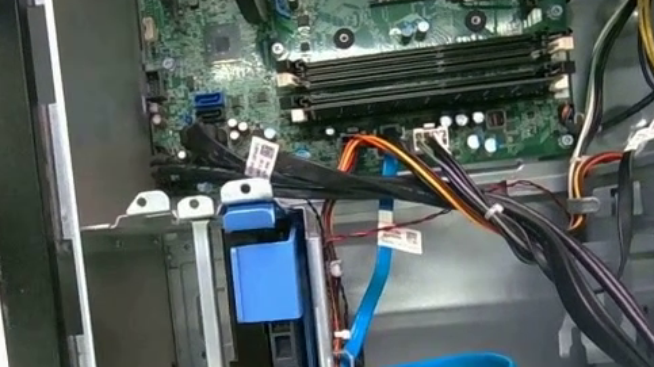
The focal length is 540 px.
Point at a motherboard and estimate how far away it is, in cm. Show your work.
Pixel: (297, 37)
Edge pixels: (144, 46), (572, 46)
Size in the image = 572 − 144 = 428 px
Real size ≈ 24.2 cm
Distance from the camera = focal length × real size ÷ size in the image = 540 × 24.2 ÷ 428 = 30.5 cm
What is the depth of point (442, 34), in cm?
30.7
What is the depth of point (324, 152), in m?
0.316
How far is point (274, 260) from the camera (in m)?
0.181
